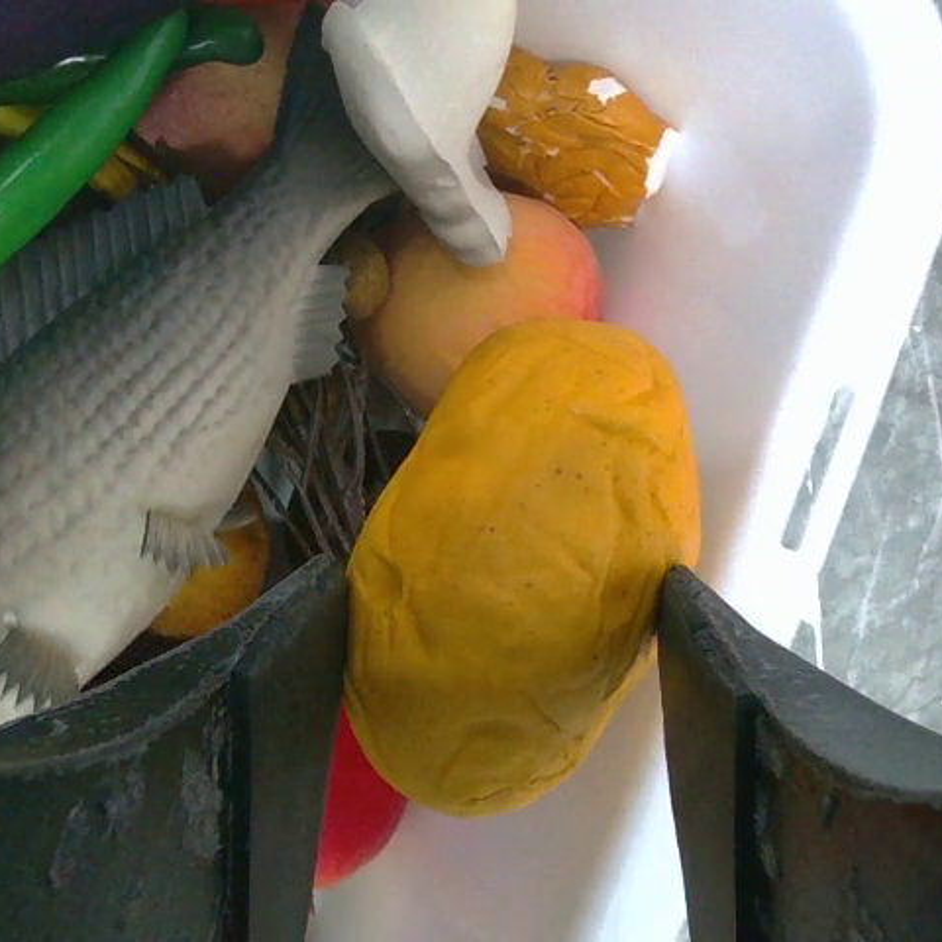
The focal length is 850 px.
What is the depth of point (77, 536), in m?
0.168
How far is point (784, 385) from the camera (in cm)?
17.7
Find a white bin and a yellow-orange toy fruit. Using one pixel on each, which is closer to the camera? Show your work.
White bin: pixel (772, 260), depth ≈ 19.6 cm
Yellow-orange toy fruit: pixel (534, 519), depth ≈ 13.1 cm
Depths: 13.1 < 19.6
Closer: yellow-orange toy fruit
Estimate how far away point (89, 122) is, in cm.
17.1
